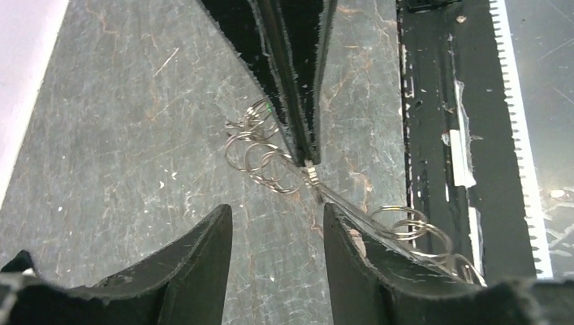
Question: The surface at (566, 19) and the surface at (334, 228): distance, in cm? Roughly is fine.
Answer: Around 48cm.

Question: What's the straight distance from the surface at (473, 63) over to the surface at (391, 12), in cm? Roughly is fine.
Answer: Around 14cm.

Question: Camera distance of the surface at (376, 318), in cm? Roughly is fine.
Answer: Around 7cm.

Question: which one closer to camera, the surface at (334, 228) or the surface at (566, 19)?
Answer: The surface at (334, 228).

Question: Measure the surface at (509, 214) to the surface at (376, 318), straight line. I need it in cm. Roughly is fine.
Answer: Around 37cm.

